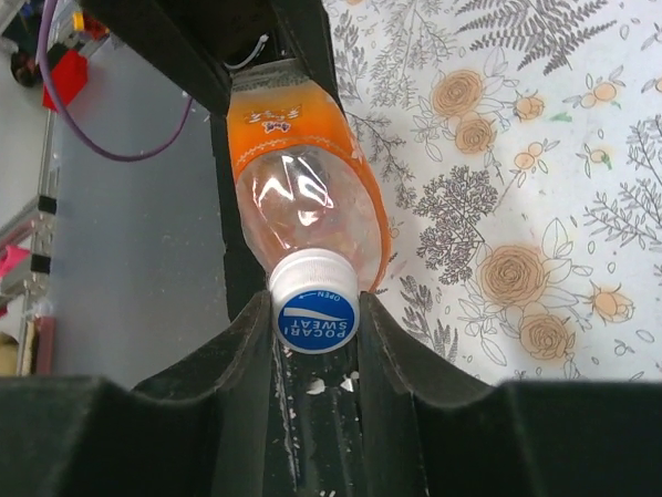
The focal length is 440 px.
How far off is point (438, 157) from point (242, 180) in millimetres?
201

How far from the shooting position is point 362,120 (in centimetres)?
37.8

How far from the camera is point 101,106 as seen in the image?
0.709 m

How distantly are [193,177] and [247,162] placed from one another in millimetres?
365

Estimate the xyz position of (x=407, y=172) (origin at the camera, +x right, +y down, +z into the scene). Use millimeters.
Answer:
(60, -59, 339)

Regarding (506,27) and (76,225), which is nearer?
(506,27)

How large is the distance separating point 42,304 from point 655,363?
2.426 ft

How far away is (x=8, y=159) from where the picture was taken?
1759mm

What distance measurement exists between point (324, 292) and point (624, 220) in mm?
207

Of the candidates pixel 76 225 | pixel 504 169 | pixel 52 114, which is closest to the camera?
pixel 504 169

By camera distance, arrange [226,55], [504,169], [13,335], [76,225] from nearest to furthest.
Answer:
1. [226,55]
2. [504,169]
3. [76,225]
4. [13,335]

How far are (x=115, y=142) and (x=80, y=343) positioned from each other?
0.973ft

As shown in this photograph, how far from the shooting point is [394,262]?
0.326 meters

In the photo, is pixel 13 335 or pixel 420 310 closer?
pixel 420 310

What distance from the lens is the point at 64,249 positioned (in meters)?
0.655

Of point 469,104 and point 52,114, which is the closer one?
point 469,104

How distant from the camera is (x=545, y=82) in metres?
0.295

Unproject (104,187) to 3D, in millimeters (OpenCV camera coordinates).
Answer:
(-332, -89, 628)

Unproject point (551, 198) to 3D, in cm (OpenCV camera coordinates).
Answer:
(13.9, -3.1, 27.4)

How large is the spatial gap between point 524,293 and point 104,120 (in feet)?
2.234

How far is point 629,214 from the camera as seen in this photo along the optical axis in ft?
0.815

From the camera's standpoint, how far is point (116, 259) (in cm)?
55.7

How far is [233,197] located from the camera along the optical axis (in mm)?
450
